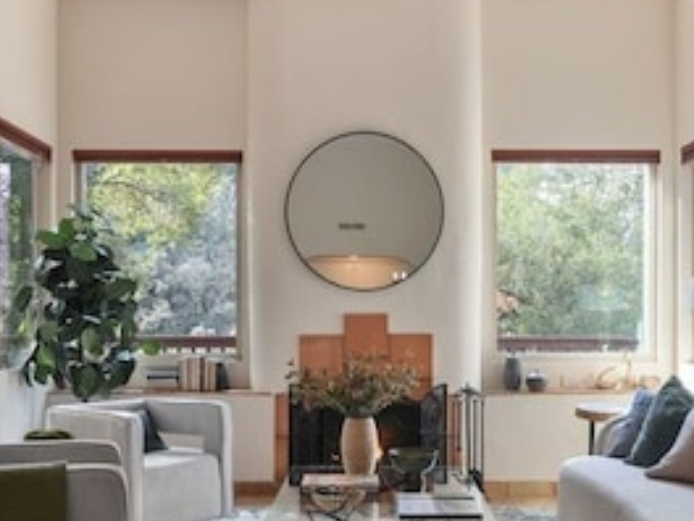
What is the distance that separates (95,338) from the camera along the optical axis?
541cm

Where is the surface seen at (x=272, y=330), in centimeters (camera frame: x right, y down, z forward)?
(-49, 46, 596)

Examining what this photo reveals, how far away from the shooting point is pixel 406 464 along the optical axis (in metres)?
3.93

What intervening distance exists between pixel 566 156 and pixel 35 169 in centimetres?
361

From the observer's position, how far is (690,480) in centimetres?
402

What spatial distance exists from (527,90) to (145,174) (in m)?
2.71

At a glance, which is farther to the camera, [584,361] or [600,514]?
[584,361]

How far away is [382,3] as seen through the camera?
6030 millimetres

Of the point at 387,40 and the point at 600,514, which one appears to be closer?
the point at 600,514

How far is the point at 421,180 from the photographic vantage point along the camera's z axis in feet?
19.6

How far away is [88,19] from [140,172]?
1.09 metres

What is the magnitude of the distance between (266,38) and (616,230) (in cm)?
273

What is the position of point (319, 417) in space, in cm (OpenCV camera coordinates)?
(-17, 98, 561)

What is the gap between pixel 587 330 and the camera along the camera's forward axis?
623 cm

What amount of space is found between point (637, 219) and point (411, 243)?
1.65 meters

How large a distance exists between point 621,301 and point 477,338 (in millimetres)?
1080

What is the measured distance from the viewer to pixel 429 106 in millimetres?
6010

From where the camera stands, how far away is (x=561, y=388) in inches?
240

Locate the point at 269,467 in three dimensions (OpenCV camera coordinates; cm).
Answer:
(-51, 136, 590)

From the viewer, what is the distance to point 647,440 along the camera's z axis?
4.44m

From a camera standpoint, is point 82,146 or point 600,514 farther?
point 82,146
